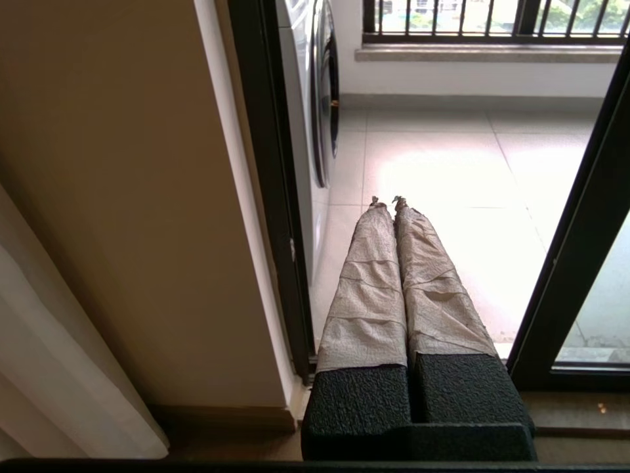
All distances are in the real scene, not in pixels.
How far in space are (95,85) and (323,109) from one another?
26.67 inches

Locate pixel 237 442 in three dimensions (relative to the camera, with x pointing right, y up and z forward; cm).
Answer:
(-15.7, -42.5, 88.3)

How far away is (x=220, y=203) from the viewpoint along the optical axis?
21.02 inches

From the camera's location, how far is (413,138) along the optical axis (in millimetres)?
1892

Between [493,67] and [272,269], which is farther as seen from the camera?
[493,67]

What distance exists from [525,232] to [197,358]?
114.6 cm

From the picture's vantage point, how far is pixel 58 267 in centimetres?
60.8

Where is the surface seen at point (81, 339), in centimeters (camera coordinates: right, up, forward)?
(-30.9, -13.7, 59.1)

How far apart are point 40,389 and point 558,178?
1.72m

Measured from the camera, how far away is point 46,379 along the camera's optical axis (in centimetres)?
55.3

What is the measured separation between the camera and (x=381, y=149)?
1.84 m

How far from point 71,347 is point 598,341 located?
1093 mm

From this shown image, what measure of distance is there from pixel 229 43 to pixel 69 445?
0.59 metres

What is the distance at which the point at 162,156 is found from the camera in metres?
0.49

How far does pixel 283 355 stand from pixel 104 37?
587 millimetres

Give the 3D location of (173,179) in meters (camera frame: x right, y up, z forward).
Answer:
(-0.163, 0.066, 0.512)

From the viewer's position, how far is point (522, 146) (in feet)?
5.82

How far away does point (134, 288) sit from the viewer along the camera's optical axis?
63.4cm

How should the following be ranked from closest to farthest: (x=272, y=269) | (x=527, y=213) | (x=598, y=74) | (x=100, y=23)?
(x=100, y=23) < (x=272, y=269) < (x=527, y=213) < (x=598, y=74)

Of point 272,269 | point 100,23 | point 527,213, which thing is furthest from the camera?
point 527,213

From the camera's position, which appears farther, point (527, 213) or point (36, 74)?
point (527, 213)

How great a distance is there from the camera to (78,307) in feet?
1.95

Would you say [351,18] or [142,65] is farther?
[351,18]
